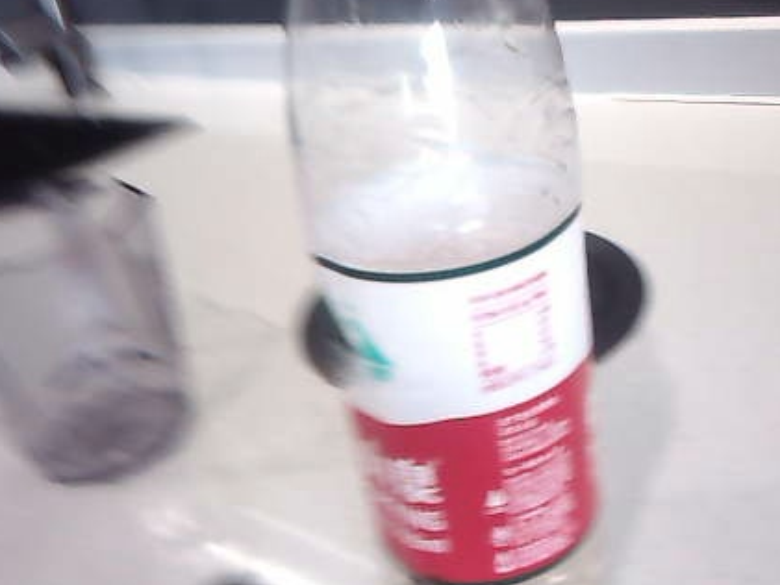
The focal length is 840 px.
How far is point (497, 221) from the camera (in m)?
0.166
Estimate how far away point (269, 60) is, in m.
0.839
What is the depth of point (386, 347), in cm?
18.1
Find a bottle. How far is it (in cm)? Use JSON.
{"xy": [434, 124], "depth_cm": 16.1}
